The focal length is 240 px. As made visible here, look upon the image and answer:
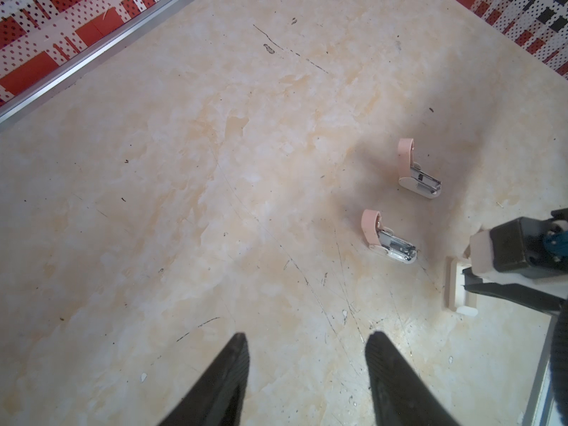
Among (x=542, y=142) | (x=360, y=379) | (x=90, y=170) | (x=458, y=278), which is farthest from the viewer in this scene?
(x=542, y=142)

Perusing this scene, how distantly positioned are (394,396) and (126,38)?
0.502 m

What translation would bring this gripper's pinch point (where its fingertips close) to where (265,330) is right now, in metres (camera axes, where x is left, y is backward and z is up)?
(0.029, -0.188, -0.076)

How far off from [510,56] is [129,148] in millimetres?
685

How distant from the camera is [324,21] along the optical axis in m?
0.417

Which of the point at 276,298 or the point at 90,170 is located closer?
the point at 276,298

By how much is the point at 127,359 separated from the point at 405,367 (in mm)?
298

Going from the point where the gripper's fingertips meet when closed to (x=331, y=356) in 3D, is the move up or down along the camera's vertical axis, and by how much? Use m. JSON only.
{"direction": "down", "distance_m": 0.106}

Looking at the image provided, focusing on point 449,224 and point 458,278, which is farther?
point 449,224

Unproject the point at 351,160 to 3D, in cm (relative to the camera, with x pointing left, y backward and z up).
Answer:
(-10.1, -34.7, 7.2)

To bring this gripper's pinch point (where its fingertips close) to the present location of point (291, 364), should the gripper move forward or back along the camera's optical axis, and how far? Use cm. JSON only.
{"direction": "forward", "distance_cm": 18.0}

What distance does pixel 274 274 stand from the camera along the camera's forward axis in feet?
0.981

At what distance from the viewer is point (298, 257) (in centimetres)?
30.6

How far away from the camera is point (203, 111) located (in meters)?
0.354

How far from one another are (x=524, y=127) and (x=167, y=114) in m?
0.587

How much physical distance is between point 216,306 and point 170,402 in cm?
9.3

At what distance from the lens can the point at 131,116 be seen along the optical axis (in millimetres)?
346

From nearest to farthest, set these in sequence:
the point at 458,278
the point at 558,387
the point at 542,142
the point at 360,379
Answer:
the point at 558,387, the point at 360,379, the point at 458,278, the point at 542,142

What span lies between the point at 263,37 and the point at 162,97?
0.610 ft

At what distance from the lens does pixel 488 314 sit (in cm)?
29.7

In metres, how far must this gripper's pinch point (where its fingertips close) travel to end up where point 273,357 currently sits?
0.209

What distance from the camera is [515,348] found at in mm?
287

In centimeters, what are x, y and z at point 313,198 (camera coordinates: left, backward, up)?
(-4.3, -32.8, 1.9)

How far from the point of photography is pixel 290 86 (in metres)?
0.375

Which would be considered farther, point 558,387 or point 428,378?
point 428,378

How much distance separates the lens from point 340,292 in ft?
0.974

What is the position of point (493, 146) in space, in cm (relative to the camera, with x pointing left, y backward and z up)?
(-35.2, -36.8, 10.4)
